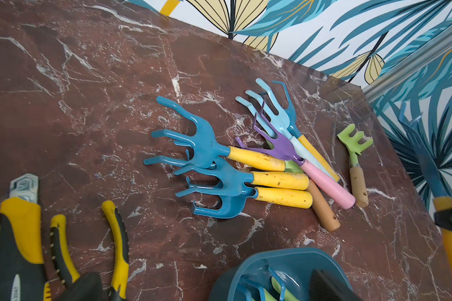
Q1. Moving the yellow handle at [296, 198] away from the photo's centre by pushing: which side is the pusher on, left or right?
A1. Left.

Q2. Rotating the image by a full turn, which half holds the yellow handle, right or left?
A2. Right.

